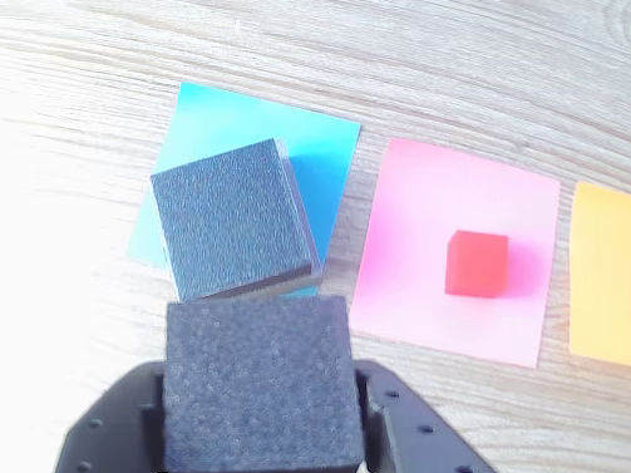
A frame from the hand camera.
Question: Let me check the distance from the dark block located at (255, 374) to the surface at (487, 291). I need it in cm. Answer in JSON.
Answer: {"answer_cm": 22.6}

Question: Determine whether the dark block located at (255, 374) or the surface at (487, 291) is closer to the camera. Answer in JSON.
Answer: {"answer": "dark block located at (255, 374)"}

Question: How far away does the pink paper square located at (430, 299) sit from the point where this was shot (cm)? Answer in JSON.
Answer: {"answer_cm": 30.6}

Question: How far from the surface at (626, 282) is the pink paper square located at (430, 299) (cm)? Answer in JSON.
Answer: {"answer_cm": 13.5}

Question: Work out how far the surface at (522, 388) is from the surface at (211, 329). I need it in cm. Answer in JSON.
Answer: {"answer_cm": 25.8}

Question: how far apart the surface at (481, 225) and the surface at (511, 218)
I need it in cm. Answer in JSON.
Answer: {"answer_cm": 2.2}

